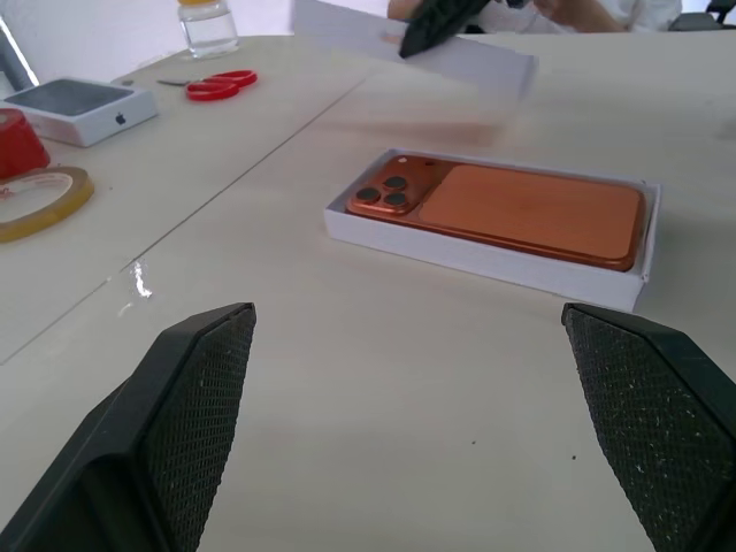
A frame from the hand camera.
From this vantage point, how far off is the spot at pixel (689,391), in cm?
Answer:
About 6.3 centimeters.
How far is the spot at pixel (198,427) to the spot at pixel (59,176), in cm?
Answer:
About 41.5 centimeters.
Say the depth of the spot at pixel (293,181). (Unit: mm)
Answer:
About 346 millimeters.
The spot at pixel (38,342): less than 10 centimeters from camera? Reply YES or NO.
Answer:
NO.
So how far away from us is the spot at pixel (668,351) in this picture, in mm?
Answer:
About 71 millimeters.
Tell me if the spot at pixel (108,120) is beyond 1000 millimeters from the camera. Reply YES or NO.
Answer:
NO.
